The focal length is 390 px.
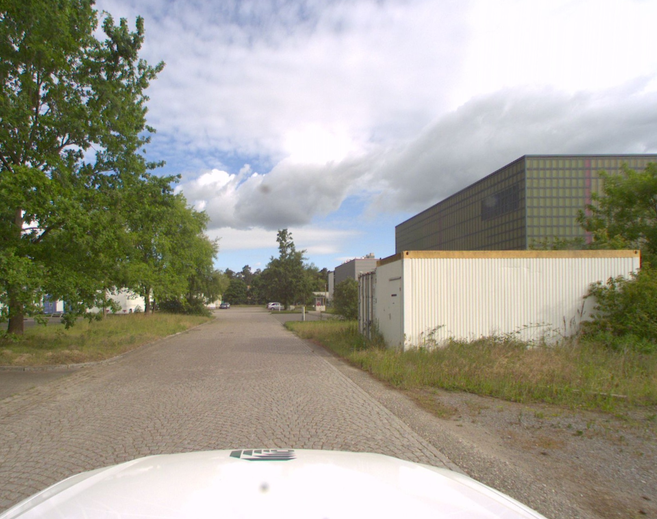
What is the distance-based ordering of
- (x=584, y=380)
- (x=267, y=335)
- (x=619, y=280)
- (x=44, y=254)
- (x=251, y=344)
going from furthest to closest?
(x=267, y=335) > (x=251, y=344) > (x=619, y=280) > (x=44, y=254) > (x=584, y=380)

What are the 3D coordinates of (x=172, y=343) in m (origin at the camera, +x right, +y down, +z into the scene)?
(-6.09, 3.20, 14.24)

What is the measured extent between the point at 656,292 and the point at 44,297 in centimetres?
1489

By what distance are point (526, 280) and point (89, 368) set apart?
11.3m

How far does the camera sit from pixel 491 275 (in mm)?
11179

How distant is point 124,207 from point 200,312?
2667 centimetres

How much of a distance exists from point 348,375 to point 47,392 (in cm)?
572

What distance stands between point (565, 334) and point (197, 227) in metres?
23.5

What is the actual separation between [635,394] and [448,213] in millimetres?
31822

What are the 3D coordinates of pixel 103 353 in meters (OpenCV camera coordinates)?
(-6.34, 2.58, 9.95)

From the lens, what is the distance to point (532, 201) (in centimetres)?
2755

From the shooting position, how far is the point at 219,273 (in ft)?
116

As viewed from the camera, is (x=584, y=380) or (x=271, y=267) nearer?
(x=584, y=380)

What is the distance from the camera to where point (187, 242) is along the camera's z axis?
91.7ft

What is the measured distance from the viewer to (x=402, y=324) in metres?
10.7

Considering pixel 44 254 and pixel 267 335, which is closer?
pixel 44 254

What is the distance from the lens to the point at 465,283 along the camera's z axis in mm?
11033

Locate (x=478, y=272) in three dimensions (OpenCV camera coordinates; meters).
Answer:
(3.71, 0.39, 11.13)

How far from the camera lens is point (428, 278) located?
10888mm

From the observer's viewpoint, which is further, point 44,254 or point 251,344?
point 251,344

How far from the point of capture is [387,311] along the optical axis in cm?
1201

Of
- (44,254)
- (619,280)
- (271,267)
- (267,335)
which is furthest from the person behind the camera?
(271,267)

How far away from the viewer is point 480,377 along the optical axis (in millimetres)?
7387
